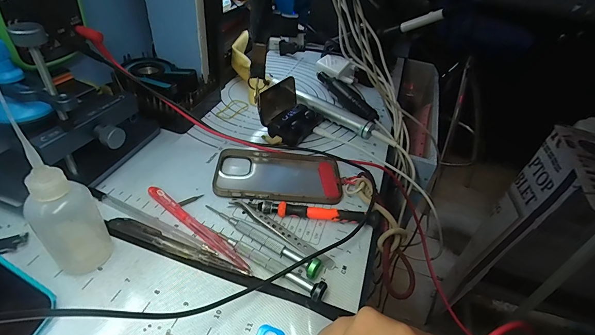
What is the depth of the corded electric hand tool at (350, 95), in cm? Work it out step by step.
Opposite edges: (317, 72), (374, 121)
Physical size across the line of sight: about 11.6 cm
Size in pixels = sqrt((374 - 317)^2 + (121 - 72)^2) = 75 px
Focal length: about 310 px
Distance = focal length * physical size / size in pixels = 310 * 11.6 / 75 = 47.9 cm
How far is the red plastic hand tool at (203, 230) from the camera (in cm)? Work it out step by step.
Opposite edges: (147, 188), (250, 271)
Physical size across the line of sight: about 11.7 cm
Size in pixels = sqrt((250 - 147)^2 + (271 - 188)^2) = 132 px
Distance = focal length * physical size / size in pixels = 310 * 11.7 / 132 = 27.5 cm
